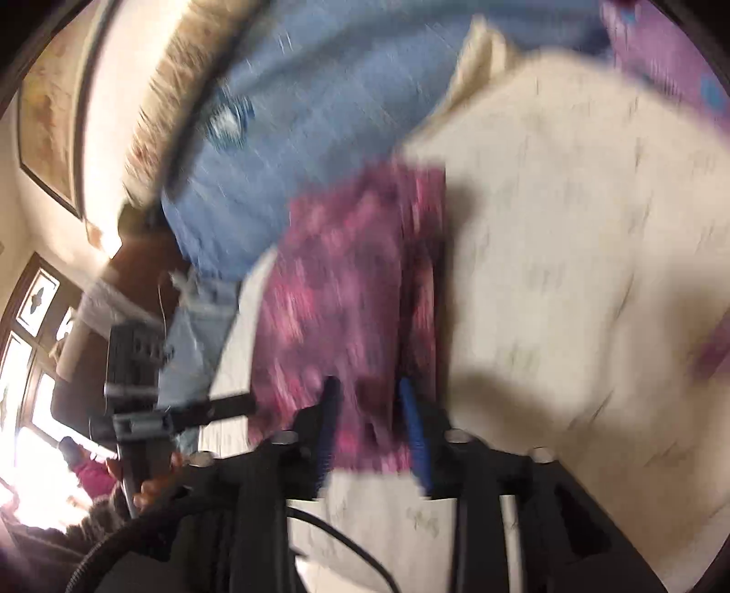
Query: How much distance separates the camera from the spot at [321, 424]? No need to be exact.
Result: 3 inches
Query: From where this photo was taken, how far away is the spot at [428, 433]? No need to be exact.
Result: 3 inches
Query: Give me the depth of the spot at [314, 470]. No need to be exact.
Result: 3 inches
Query: Could you estimate how far the spot at [561, 491] is from the camera? No need to be exact.
Result: 2 inches
Query: How far is the spot at [288, 443] from me, looking through this camera? No need to be exact.
Result: 3 inches
Query: How far from the spot at [561, 491] is the spot at [321, 424]? No need to be exact.
Result: 3 inches
Query: Estimate the true distance between the spot at [511, 461] and the spot at [314, 470]. No need to be exact.
Result: 2 inches
